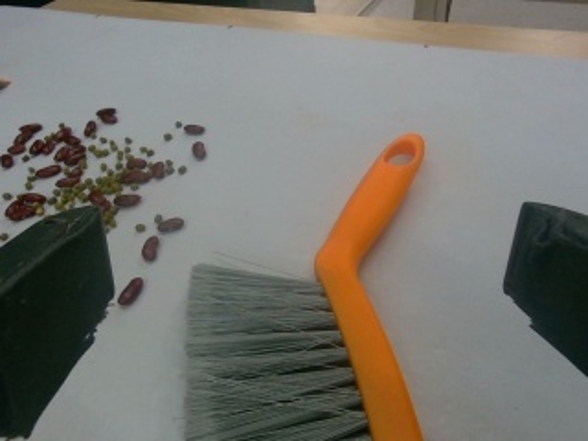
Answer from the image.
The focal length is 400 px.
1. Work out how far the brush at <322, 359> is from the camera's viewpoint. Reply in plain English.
About 6 inches.
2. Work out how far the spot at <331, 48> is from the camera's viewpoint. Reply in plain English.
About 14 inches.
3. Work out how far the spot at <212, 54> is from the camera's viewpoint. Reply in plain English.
About 15 inches.
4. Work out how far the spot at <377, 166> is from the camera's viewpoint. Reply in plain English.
About 9 inches.
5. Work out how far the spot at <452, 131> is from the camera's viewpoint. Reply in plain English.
About 10 inches.
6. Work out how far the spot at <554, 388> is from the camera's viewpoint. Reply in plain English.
About 6 inches.
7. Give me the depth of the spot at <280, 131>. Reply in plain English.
Somewhere near 11 inches.
